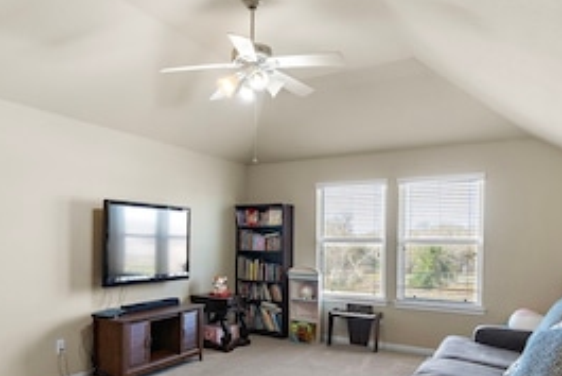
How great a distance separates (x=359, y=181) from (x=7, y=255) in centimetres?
409

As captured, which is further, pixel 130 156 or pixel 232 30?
pixel 130 156

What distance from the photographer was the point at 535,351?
273 cm

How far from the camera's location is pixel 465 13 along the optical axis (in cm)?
280

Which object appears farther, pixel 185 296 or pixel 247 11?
pixel 185 296

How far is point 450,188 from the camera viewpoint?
6001 mm

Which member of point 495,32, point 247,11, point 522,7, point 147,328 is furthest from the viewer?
point 147,328

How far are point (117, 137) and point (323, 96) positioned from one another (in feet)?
7.30

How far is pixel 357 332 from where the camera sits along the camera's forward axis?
19.8 ft

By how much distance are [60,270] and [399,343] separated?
3.89m

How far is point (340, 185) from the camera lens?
6493 mm

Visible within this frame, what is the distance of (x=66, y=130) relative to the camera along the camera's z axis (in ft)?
14.1

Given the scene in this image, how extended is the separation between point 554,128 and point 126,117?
12.0 ft

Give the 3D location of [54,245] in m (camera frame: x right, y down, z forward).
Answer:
(-1.96, 0.49, 4.08)

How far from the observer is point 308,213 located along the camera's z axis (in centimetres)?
664

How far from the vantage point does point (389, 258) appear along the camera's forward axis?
20.2 feet

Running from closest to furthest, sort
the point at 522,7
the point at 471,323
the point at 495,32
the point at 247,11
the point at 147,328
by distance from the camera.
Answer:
the point at 522,7 < the point at 495,32 < the point at 247,11 < the point at 147,328 < the point at 471,323

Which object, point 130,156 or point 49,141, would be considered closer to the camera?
point 49,141

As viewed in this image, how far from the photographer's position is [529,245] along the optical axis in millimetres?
5566

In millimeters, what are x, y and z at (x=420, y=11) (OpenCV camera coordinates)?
(740, -962, 3141)

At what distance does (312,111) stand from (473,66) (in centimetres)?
234

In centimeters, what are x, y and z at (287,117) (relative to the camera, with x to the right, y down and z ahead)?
(0, -77, 609)

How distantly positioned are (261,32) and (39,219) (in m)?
2.31
